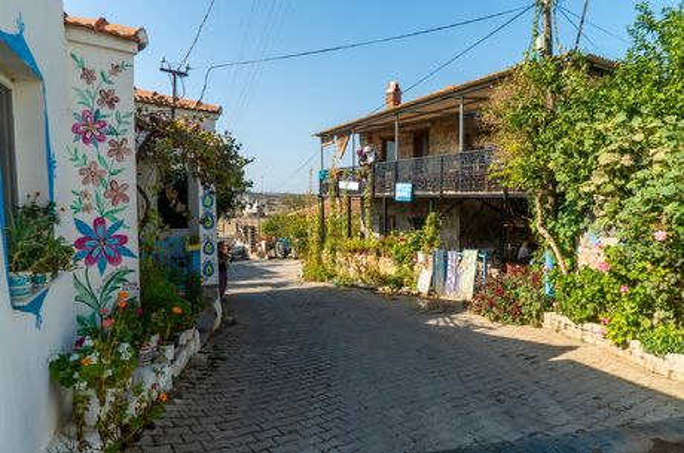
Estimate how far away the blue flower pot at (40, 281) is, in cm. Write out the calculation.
Edge pixels: (31, 277), (53, 277)
Actual size ≈ 14.5 cm
Size in the image = 53 - 31 = 22 px
Focal length ≈ 460 px
Depth = focal length × actual size / size in the image = 460 × 14.5 / 22 = 303.2 cm
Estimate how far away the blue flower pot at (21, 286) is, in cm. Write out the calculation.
Edge pixels: (20, 272), (20, 302)
Actual size ≈ 18.0 cm
Size in the image = 302 - 272 = 30 px
Depth = focal length × actual size / size in the image = 460 × 18.0 / 30 = 276.0 cm
